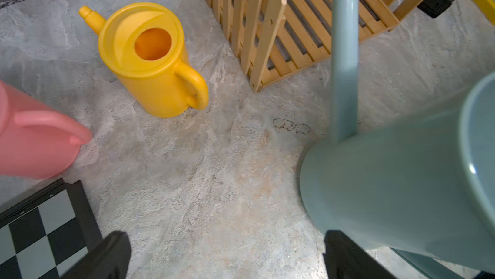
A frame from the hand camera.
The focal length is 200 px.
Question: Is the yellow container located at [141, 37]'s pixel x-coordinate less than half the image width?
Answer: Yes.

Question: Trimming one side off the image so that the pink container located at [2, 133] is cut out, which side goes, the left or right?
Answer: Left.

